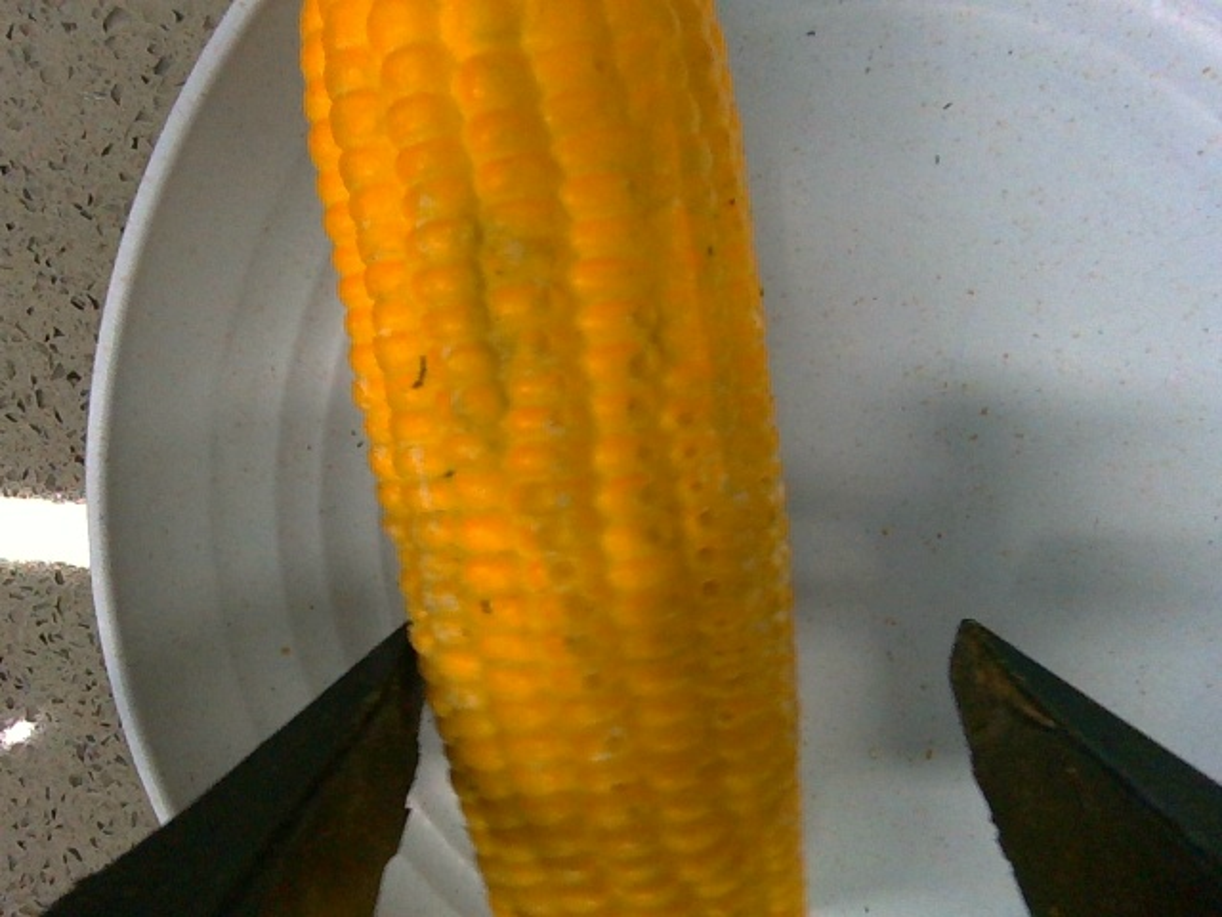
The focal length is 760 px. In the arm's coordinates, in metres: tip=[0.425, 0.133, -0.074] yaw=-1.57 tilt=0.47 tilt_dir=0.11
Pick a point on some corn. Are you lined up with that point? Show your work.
Corn: pixel (531, 186)
Where the gripper would land: (671, 638)
Offset right in the image ~ -0.014 m
Offset up in the image ~ 0.050 m
Image right, in the arm's axes = (cos(yaw), sin(yaw)) = (cos(-1.57), sin(-1.57)) = (0.001, -1.000)
Image up, in the arm's axes = (-sin(yaw), cos(yaw)) = (1.000, 0.001)
Move = offset right * image right + offset up * image up = -0.014 * (0.001, -1.000) + 0.050 * (1.000, 0.001) = (0.050, 0.014) m
New position = tip + move = (0.425, 0.133) + (0.050, 0.014) = (0.475, 0.147) m
Length of the move = sqrt(0.050**2 + 0.014**2) = 0.052 m
Lined up (within 0.02 m)? 0.052 >= 0.02, so no
